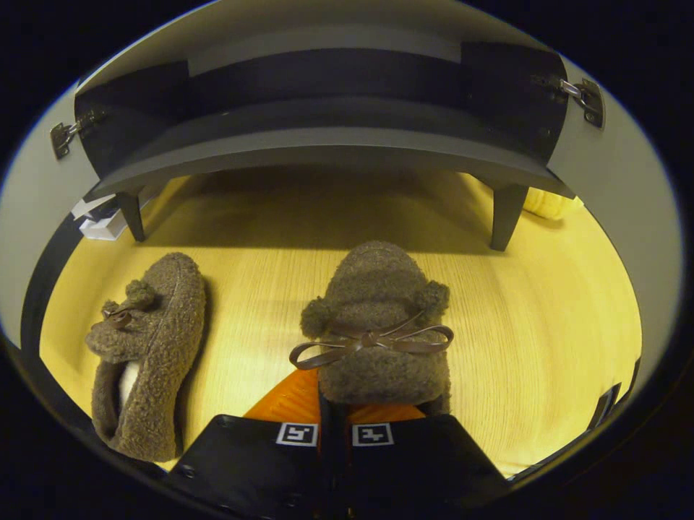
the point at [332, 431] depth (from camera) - 0.064 metres
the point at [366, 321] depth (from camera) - 0.118 metres
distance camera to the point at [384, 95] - 0.274 metres
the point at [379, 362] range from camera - 0.098 metres
